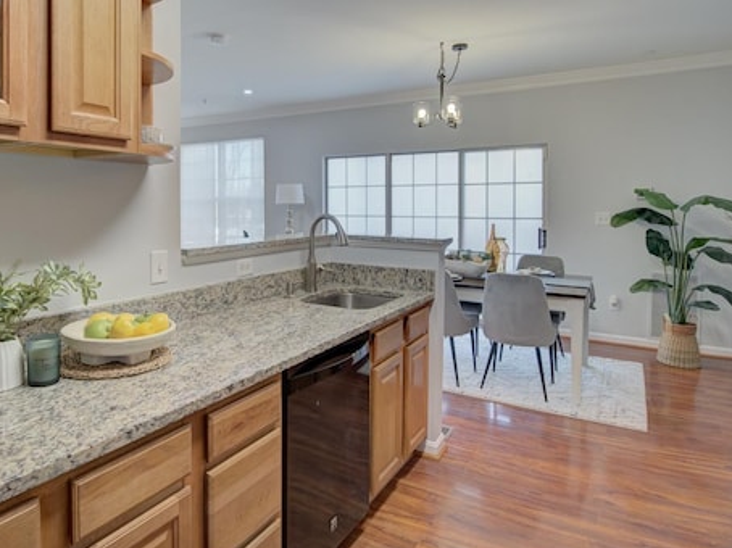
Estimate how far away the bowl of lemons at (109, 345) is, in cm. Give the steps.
Edge pixels: (59, 333), (175, 329)
Actual span ≈ 33.6 cm
Span in the image = √((175 − 59)² + (333 − 329)²) = 116 px
Focal length ≈ 490 px
Distance from the camera = focal length × actual span / span in the image = 490 × 33.6 / 116 = 141.9 cm
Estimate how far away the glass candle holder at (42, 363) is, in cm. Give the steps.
Edge pixels: (42, 333), (42, 387)
Actual span ≈ 14.2 cm
Span in the image = 387 − 333 = 54 px
Distance from the camera = focal length × actual span / span in the image = 490 × 14.2 / 54 = 128.9 cm
